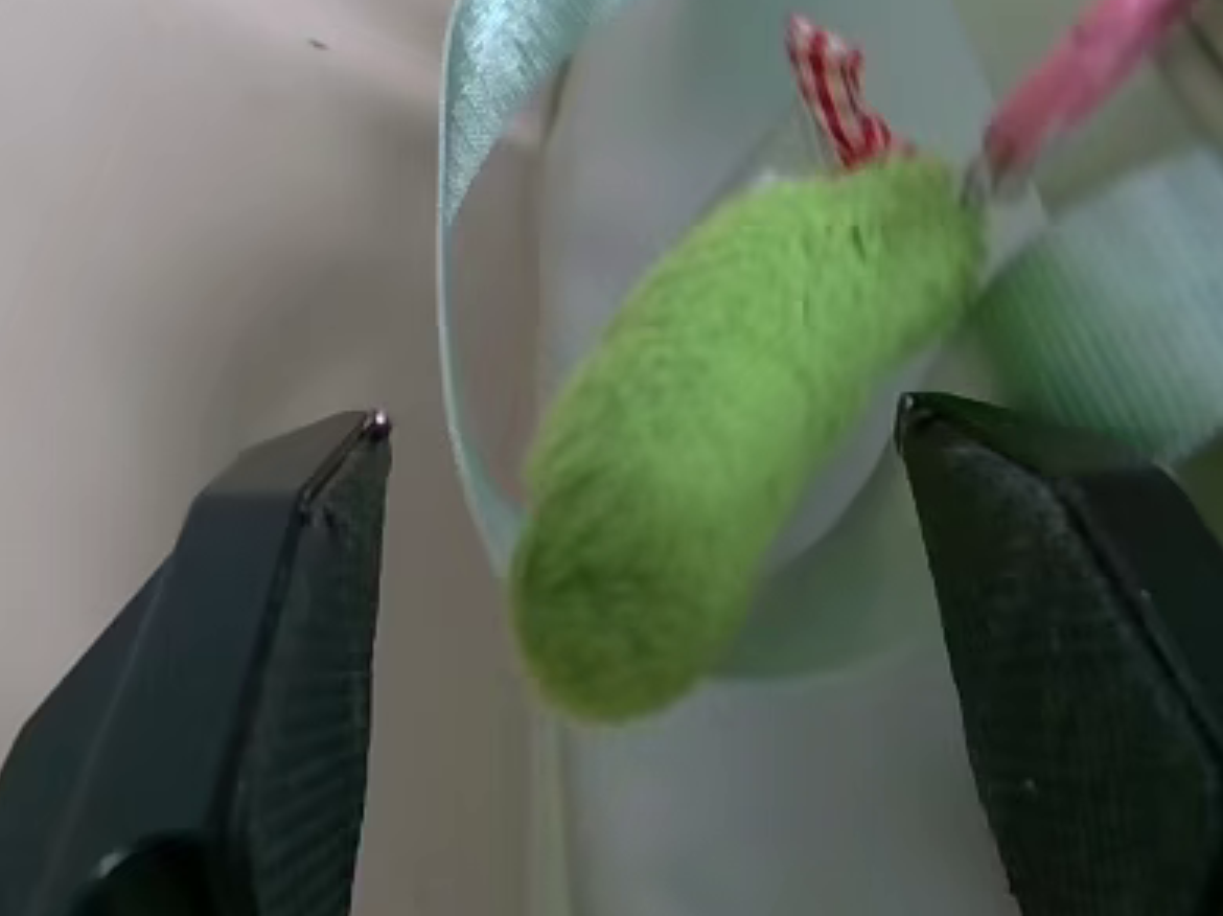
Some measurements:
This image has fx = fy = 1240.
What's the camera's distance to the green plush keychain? 0.082 m or so.
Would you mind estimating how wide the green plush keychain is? 0.019 m wide.
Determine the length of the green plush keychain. around 0.048 m
